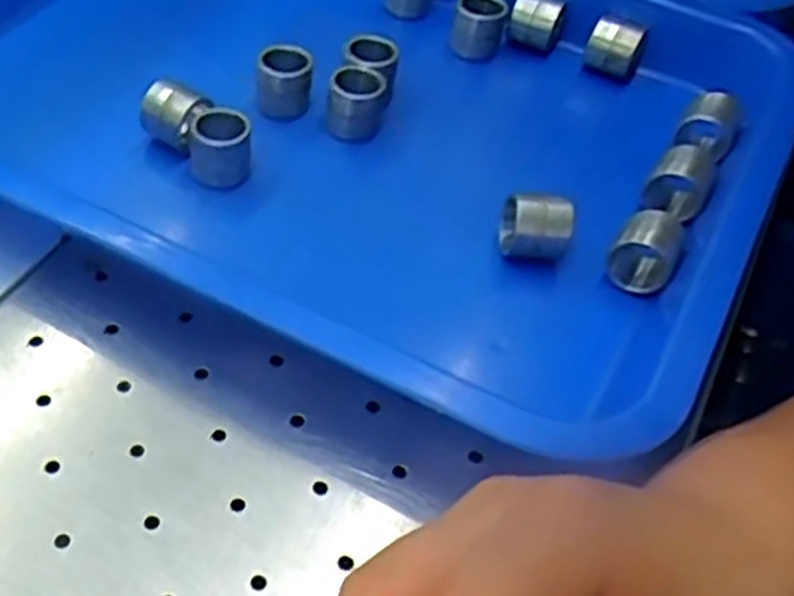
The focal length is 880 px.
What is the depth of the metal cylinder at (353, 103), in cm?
40.1
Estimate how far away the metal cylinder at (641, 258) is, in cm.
34.7
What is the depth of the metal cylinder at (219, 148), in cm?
37.7
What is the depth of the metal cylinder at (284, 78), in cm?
41.2
